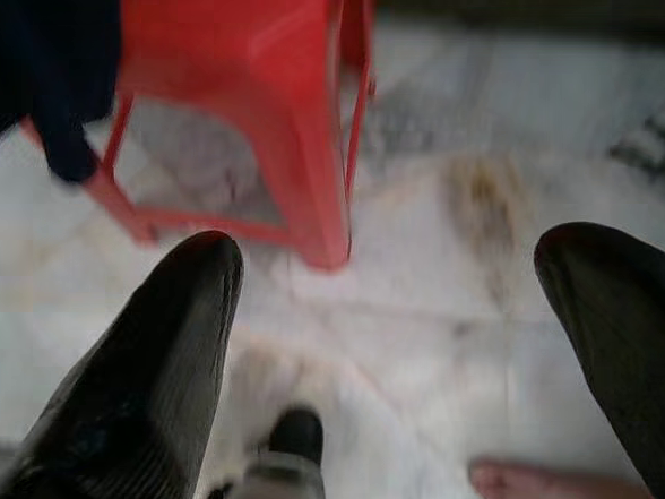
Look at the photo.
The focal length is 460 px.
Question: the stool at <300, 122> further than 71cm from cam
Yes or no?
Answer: No

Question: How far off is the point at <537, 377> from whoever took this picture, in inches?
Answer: 25.3

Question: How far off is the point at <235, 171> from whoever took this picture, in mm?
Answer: 711

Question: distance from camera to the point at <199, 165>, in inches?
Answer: 28.1

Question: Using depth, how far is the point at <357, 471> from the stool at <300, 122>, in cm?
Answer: 49.3

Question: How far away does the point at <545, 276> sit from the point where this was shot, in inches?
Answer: 3.9

